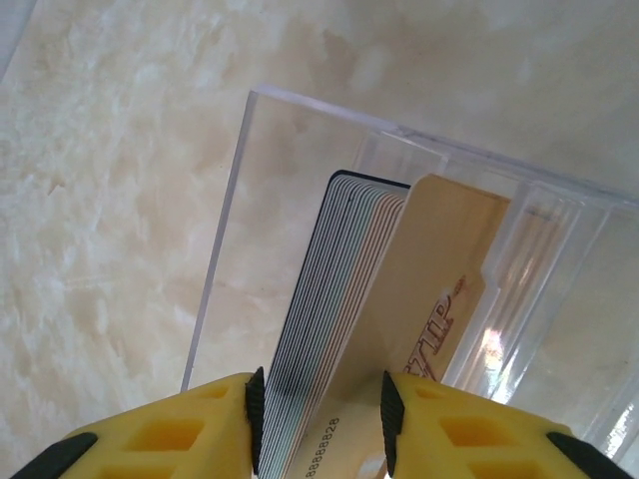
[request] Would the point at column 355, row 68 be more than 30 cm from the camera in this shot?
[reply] No
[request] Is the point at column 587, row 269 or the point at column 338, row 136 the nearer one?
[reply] point at column 587, row 269
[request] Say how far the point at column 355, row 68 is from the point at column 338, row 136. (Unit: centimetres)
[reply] 2.6
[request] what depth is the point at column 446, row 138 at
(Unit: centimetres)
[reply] 13.5
